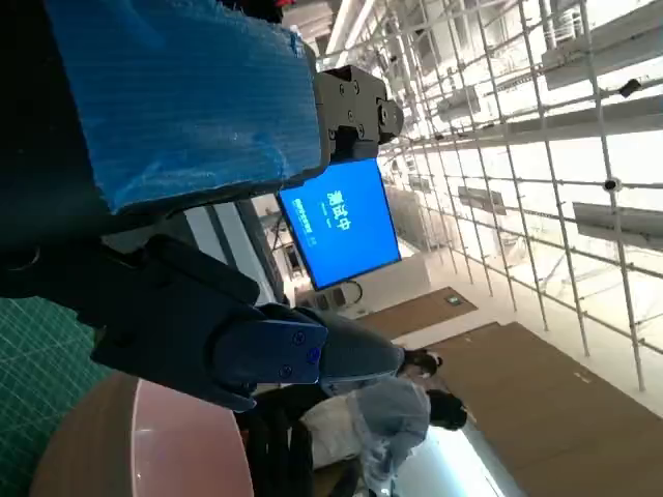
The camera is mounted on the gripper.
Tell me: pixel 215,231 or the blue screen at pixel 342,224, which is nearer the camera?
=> pixel 215,231
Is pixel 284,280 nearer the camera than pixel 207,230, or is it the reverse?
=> pixel 207,230
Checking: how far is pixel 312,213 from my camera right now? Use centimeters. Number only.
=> 121.9
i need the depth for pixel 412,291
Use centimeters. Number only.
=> 370.4
